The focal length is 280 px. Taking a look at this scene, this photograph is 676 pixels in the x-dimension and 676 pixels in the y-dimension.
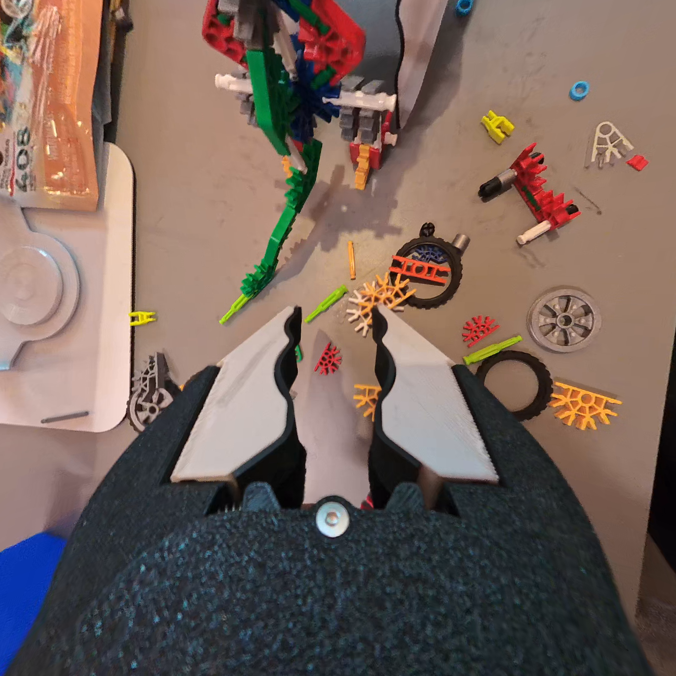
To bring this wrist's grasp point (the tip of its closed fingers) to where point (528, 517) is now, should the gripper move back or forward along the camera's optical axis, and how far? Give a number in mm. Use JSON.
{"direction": "back", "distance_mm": 96}

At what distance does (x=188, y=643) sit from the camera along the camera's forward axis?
0.04 m

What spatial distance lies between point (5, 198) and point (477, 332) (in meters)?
0.37

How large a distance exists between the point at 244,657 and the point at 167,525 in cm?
2.7

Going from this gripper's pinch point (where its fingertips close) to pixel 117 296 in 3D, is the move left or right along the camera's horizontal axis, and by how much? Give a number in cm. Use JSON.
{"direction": "left", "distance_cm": 17.2}

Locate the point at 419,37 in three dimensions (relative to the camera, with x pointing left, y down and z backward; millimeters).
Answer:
(-40, -147, -139)

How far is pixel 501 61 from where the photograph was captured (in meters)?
0.18

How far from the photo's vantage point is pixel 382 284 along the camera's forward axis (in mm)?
183

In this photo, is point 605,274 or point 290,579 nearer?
point 290,579

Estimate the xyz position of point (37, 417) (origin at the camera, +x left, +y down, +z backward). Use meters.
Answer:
(0.246, 0.065, -0.232)

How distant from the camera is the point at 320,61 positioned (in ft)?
0.35

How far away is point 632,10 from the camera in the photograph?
0.557ft

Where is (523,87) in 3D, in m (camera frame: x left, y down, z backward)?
(-0.118, -0.159, -0.180)

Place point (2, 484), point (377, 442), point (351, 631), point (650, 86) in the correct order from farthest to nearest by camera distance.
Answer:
point (2, 484) → point (650, 86) → point (377, 442) → point (351, 631)

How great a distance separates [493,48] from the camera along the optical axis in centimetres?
18.2

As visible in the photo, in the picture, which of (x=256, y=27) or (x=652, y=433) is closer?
(x=256, y=27)

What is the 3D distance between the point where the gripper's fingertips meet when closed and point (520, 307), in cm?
12.2

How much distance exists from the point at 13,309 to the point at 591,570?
1.150ft

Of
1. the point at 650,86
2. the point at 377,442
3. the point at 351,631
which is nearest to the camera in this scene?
the point at 351,631

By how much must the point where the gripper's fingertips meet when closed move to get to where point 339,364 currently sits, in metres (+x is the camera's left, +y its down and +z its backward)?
(-0.001, 0.035, -0.049)

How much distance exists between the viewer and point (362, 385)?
0.20 metres

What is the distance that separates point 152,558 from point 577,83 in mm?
289

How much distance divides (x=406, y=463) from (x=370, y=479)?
0.15 metres

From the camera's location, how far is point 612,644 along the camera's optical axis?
41mm

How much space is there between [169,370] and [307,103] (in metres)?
0.20

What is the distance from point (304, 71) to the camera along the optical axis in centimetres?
11.7

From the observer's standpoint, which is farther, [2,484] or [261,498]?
[2,484]
